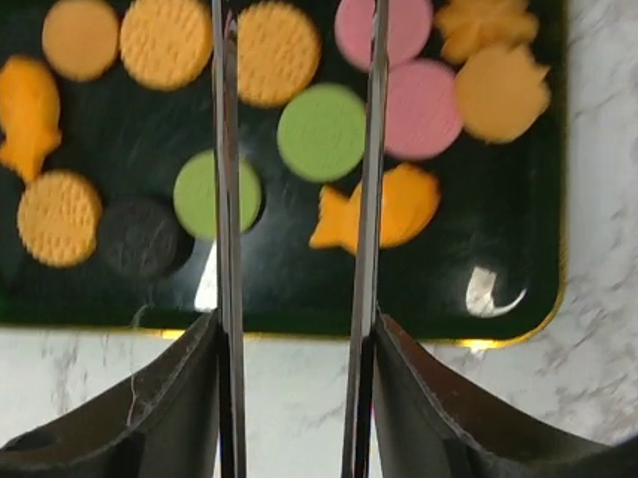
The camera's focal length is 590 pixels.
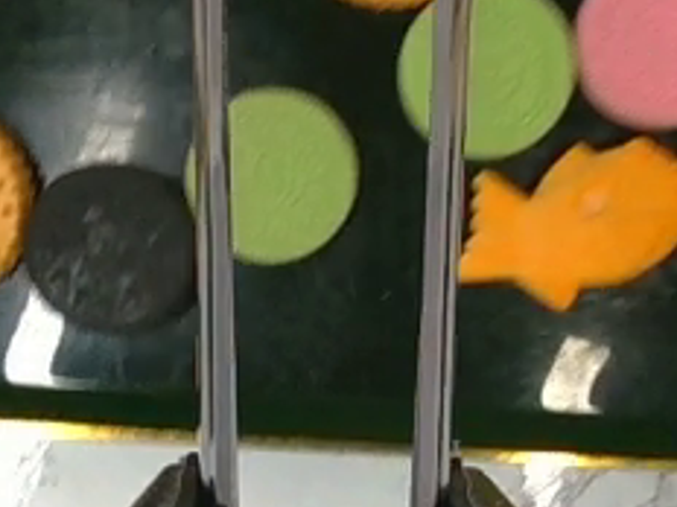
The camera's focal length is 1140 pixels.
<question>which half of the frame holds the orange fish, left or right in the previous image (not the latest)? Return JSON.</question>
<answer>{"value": "left"}</answer>
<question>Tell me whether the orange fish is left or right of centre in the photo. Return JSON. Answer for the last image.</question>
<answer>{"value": "right"}</answer>
